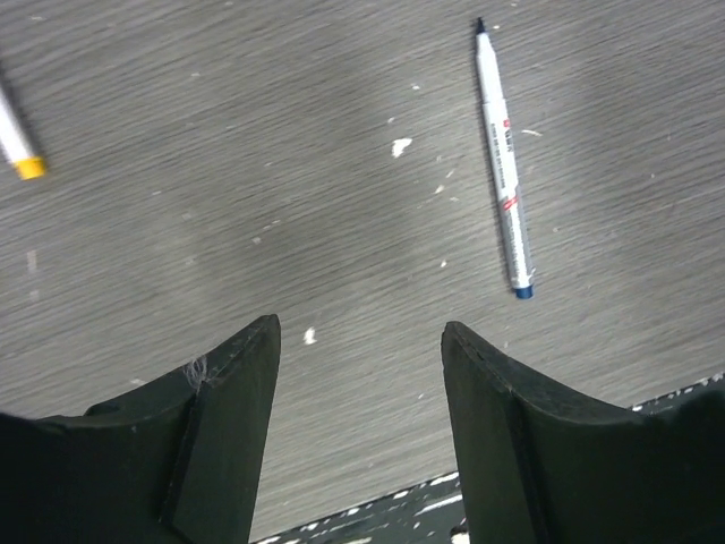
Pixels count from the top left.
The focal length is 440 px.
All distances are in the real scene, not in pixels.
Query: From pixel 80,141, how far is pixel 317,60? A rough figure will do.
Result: 11 centimetres
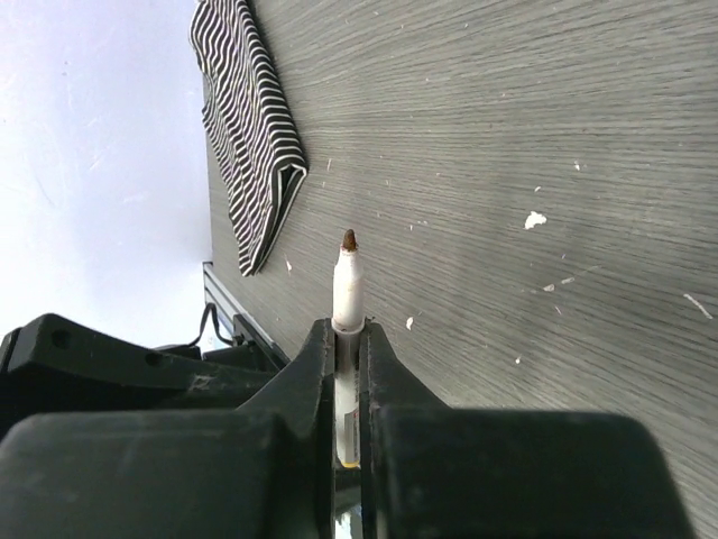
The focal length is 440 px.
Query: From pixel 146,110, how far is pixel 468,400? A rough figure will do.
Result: 64 centimetres
